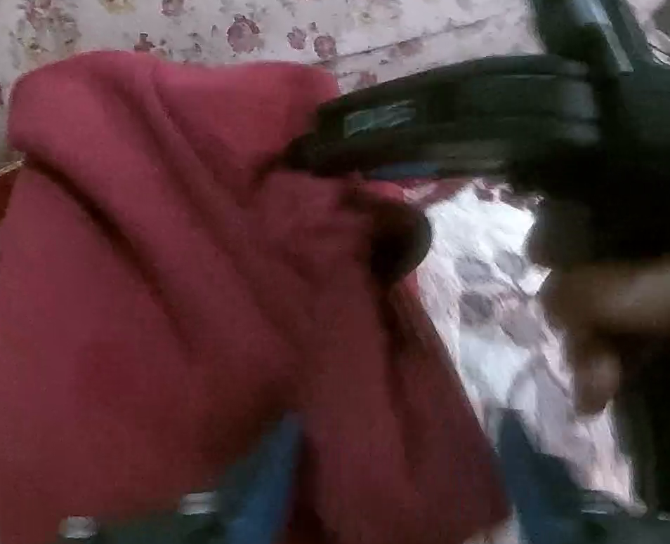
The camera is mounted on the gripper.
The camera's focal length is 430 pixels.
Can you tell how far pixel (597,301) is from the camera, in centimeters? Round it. About 10 cm.
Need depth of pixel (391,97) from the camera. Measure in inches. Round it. About 4 in.
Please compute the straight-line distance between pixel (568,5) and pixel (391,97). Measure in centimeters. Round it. About 5 cm.
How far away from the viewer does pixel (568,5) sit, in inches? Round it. About 3 in.
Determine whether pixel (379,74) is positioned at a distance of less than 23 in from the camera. Yes.
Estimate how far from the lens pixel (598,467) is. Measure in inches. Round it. About 7 in.
